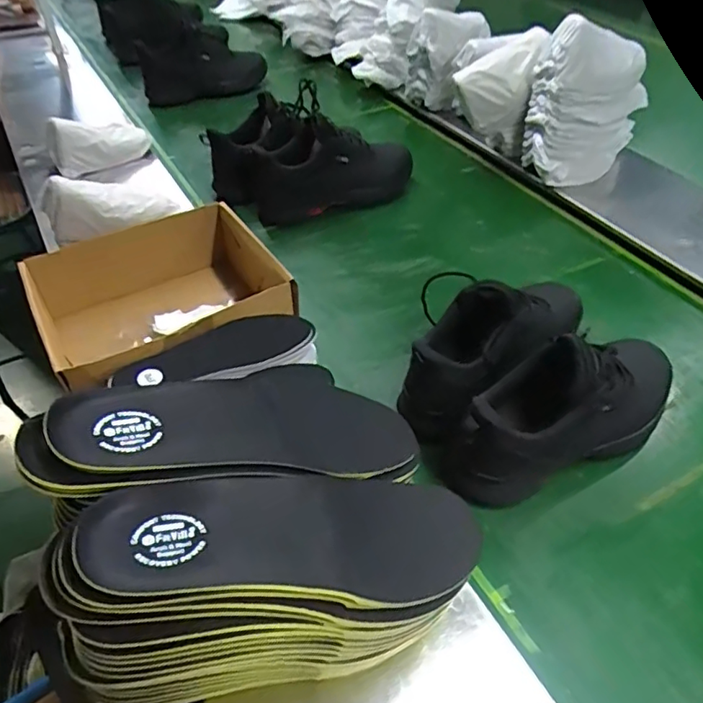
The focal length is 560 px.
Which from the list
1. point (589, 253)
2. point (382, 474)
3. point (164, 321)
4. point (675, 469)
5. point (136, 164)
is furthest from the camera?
point (136, 164)

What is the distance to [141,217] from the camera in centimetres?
76.9

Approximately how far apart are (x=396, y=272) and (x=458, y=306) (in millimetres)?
251

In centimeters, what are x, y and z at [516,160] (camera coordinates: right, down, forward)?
(30.7, -35.5, 105.3)

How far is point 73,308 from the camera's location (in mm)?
750

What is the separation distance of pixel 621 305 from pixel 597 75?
1.174 ft

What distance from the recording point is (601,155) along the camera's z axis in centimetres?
95.6

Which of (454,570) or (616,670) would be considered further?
(616,670)

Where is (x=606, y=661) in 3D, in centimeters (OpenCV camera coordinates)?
(21.5, 26.2, 47.3)

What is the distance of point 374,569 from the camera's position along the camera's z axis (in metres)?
0.37

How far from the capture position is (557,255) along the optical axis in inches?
33.70

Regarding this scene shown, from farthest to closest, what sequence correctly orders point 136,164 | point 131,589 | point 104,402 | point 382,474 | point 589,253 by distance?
point 136,164 → point 589,253 → point 382,474 → point 104,402 → point 131,589

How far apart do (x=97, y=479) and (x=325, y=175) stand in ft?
2.26

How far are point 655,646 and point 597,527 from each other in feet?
0.38

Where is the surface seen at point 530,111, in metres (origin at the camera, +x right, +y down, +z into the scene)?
(0.294, -0.395, 0.930)

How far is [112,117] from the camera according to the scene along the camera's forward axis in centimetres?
225.5

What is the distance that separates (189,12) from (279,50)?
1.563ft

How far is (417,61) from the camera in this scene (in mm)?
1125

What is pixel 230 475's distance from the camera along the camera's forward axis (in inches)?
14.87

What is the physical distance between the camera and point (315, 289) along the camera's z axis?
0.84 metres

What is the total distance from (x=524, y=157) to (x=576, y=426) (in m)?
0.61

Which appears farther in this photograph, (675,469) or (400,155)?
(400,155)

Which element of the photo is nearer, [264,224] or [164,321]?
[164,321]
